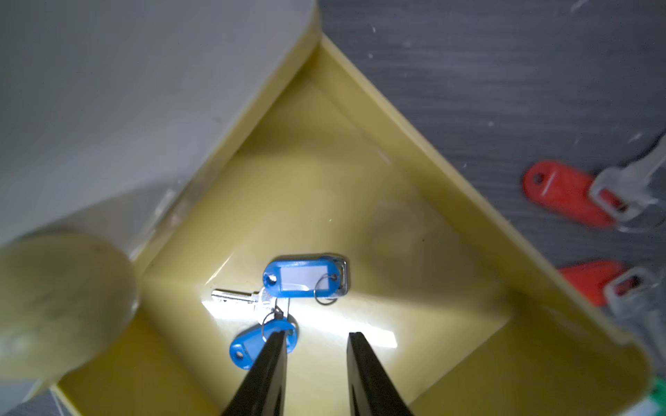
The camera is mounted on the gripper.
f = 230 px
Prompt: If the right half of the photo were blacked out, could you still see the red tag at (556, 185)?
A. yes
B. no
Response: B

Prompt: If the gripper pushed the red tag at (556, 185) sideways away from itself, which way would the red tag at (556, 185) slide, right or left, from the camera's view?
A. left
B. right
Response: B

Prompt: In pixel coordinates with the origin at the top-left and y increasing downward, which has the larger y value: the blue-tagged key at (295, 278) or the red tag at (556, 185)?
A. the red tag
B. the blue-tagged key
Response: B

